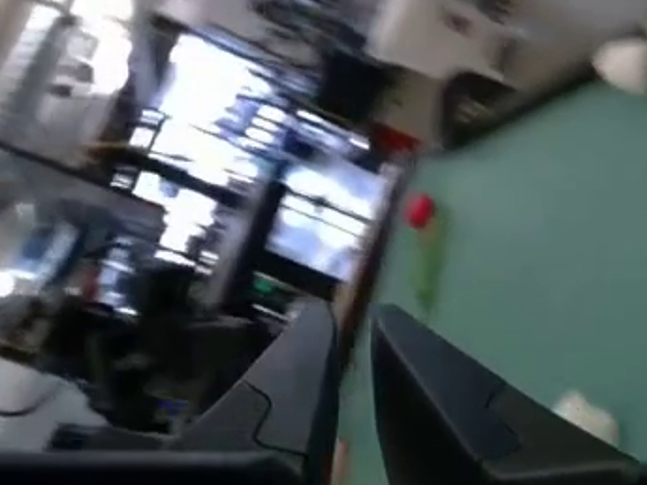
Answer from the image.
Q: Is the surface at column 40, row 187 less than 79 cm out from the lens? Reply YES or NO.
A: NO.
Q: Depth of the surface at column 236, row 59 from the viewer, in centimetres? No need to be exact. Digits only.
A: 481
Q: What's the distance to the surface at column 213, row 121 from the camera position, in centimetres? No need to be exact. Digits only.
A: 490
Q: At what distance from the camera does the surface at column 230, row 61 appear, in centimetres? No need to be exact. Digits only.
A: 481
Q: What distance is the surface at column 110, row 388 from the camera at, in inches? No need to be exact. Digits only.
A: 20
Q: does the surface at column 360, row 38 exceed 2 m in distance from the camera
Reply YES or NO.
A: YES.
